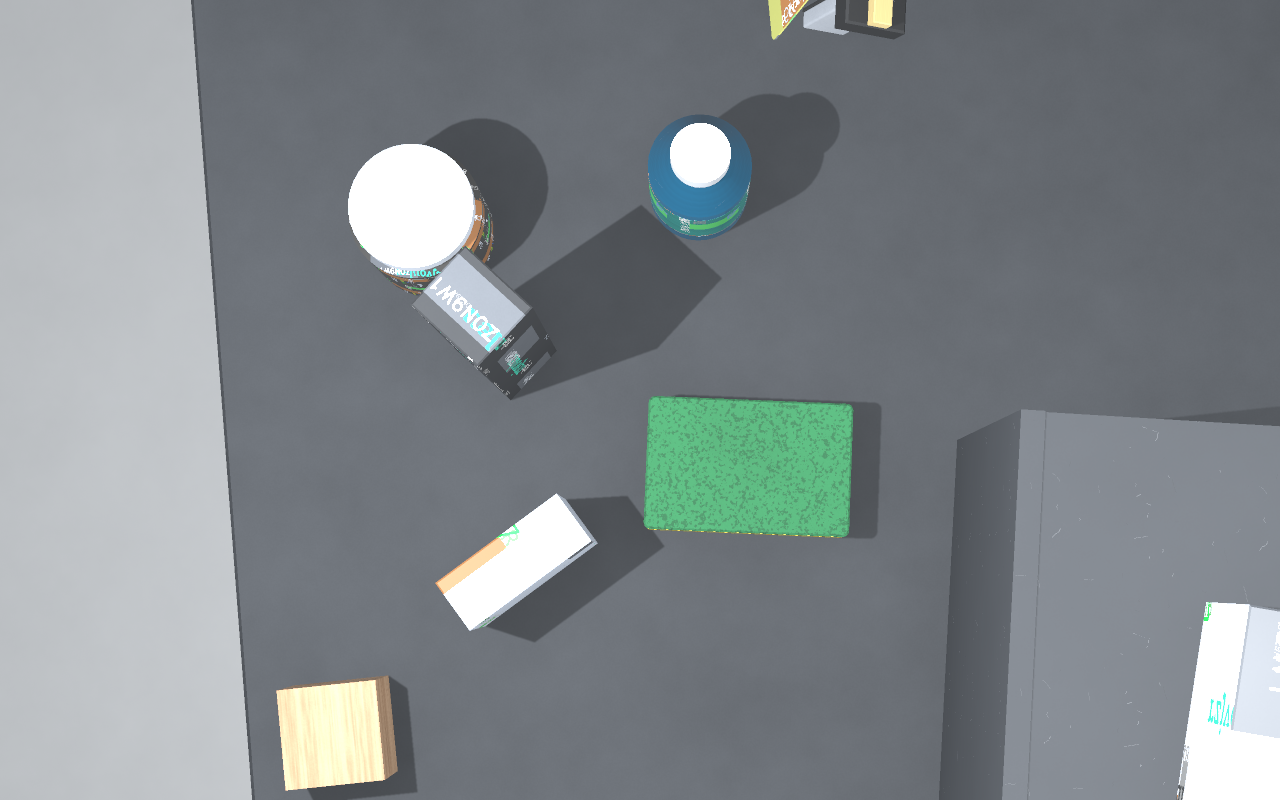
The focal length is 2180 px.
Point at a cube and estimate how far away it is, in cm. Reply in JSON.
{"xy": [337, 732], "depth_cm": 111.6}
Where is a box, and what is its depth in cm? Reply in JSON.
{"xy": [486, 322], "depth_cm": 98.6}
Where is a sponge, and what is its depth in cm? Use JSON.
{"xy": [748, 466], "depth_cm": 114.3}
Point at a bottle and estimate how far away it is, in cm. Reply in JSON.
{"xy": [699, 176], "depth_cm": 107.5}
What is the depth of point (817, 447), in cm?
114.3
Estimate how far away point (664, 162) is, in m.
1.10
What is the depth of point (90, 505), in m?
1.78
